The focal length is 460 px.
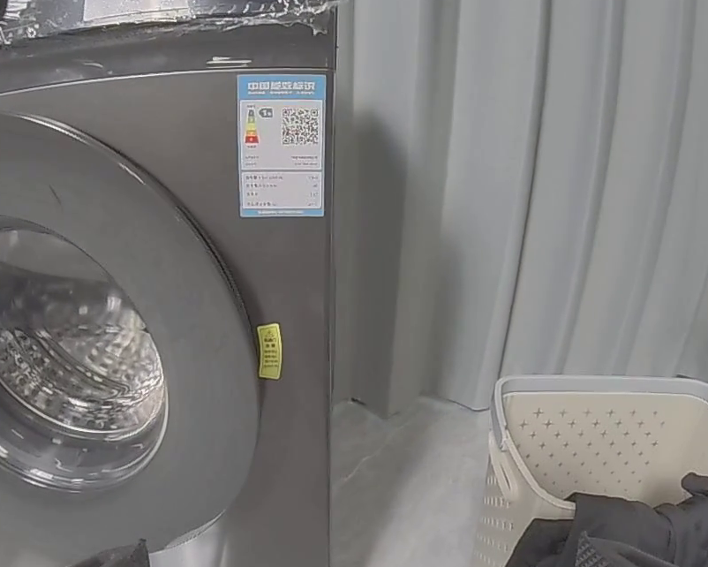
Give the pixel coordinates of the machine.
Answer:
[108,257]

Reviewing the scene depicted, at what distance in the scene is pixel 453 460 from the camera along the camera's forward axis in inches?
37.06

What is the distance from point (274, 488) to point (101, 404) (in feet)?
0.77

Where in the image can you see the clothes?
(637,540)

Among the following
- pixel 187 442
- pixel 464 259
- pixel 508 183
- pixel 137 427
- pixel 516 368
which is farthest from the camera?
pixel 516 368

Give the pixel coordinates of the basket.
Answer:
(599, 438)

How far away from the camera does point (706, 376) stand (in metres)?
1.19

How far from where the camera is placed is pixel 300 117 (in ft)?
1.10

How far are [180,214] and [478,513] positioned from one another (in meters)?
0.77

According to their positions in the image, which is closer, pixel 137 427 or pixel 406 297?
pixel 137 427

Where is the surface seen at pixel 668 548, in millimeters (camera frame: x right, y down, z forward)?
(319, 261, 362)

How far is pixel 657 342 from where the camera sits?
3.666 feet

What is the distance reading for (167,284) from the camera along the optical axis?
339 millimetres

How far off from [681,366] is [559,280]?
64.2 centimetres

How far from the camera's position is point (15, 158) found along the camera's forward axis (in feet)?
0.99

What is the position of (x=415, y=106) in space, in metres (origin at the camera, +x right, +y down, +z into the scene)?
(0.114, -0.332, 0.835)

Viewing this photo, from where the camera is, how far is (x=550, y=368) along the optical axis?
107.0 centimetres

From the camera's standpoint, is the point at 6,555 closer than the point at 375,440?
Yes

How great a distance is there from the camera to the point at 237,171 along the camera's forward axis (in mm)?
346

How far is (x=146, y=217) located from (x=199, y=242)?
4.3 centimetres
